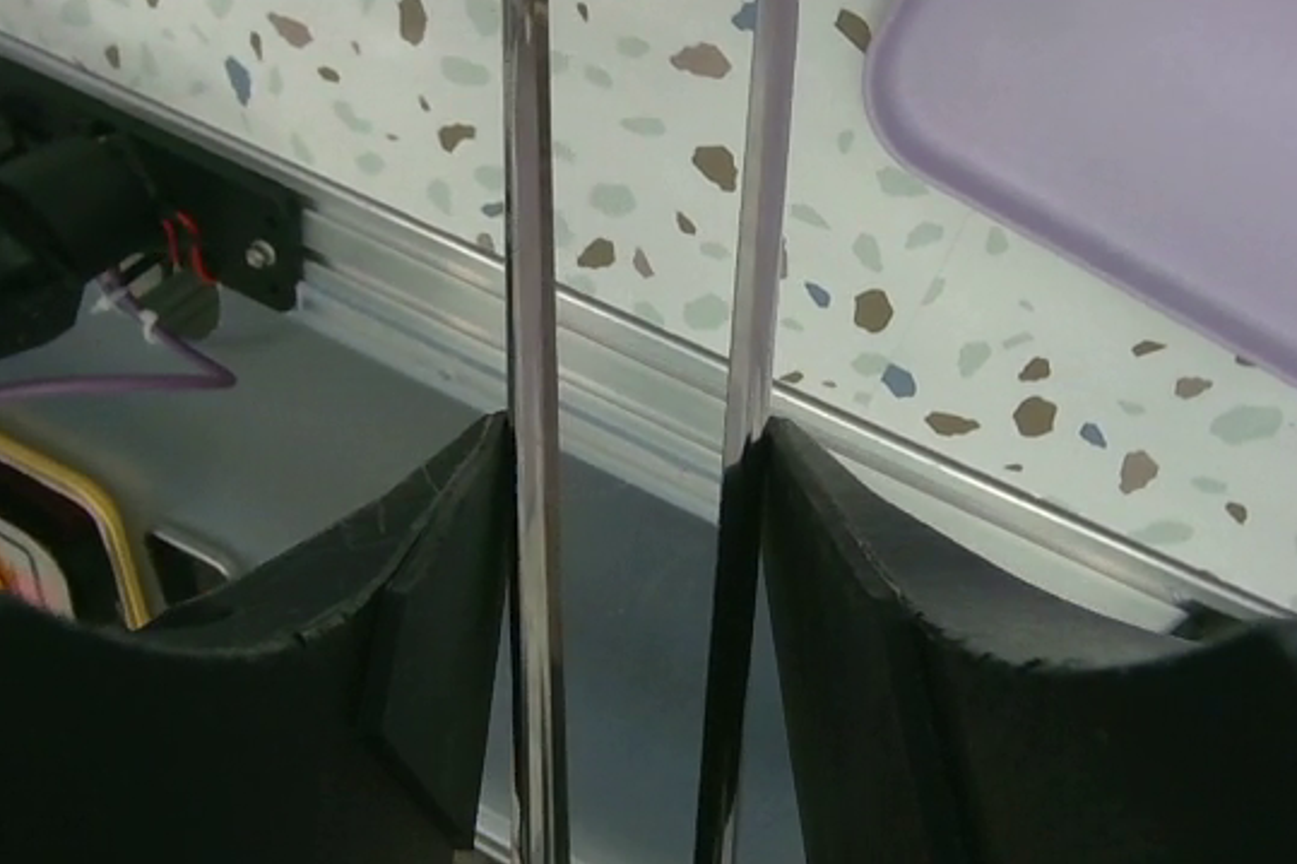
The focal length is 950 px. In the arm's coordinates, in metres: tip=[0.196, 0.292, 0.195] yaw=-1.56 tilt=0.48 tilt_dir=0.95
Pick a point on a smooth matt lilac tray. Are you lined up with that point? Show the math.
Smooth matt lilac tray: at (1136, 46)
Going straight down, the gripper lands at: (876, 71)
Gap right in the image ~ 0.070 m
Gap up in the image ~ 0.016 m
Image right, in the arm's axes = (cos(yaw), sin(yaw)) = (cos(-1.56), sin(-1.56)) = (0.011, -1.000)
Image up, in the arm's axes = (-sin(yaw), cos(yaw)) = (1.000, 0.011)
Move = gap right * image right + gap up * image up = 0.070 * (0.011, -1.000) + 0.016 * (1.000, 0.011) = (0.017, -0.070) m
New position = tip + move = (0.196, 0.292) + (0.017, -0.070) = (0.213, 0.222) m
Length of the move = sqrt(0.017**2 + (-0.070)**2) = 0.072 m
Lined up (within 0.02 m)? 0.072 >= 0.02, so no
